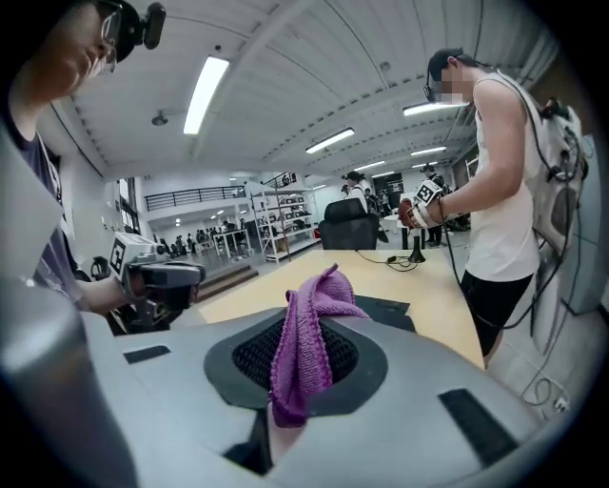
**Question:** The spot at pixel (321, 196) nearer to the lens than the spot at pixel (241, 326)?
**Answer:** No.

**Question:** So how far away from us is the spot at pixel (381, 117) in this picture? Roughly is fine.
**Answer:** 2.3 m.

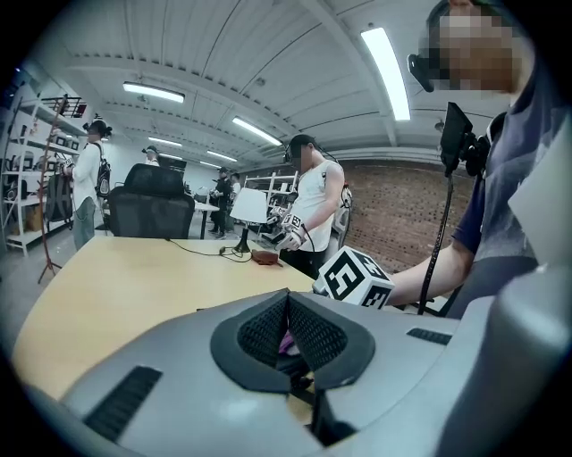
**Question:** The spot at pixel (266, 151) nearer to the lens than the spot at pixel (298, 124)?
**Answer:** No.

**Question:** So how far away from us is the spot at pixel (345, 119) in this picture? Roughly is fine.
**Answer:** 2.0 m.

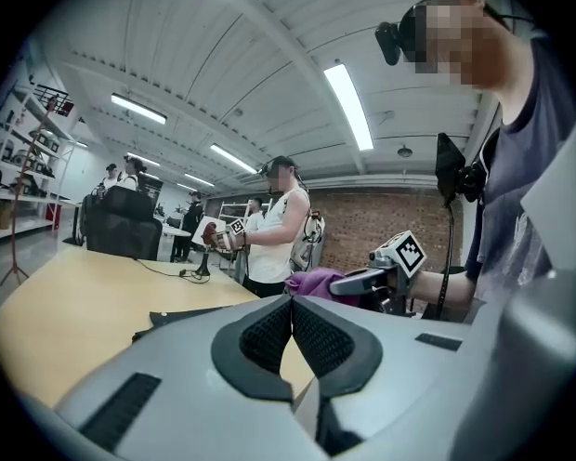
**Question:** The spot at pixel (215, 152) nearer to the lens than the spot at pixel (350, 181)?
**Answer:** No.

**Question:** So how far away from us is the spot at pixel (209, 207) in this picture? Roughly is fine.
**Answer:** 5.3 m.

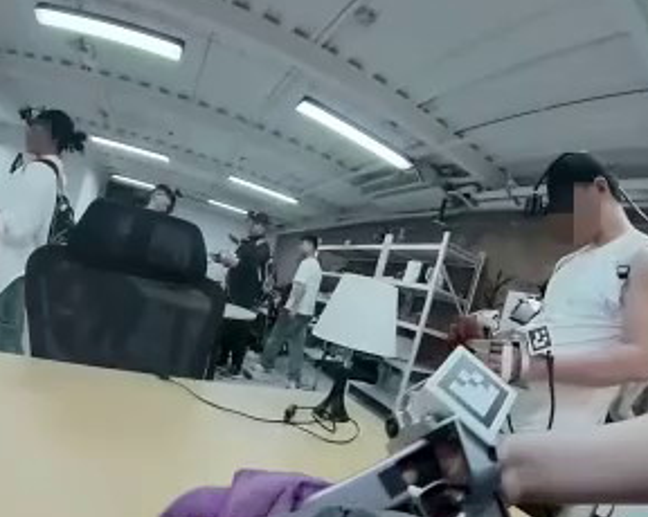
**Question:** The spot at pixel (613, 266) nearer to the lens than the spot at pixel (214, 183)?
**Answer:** Yes.

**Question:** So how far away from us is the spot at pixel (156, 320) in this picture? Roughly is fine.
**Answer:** 0.8 m.

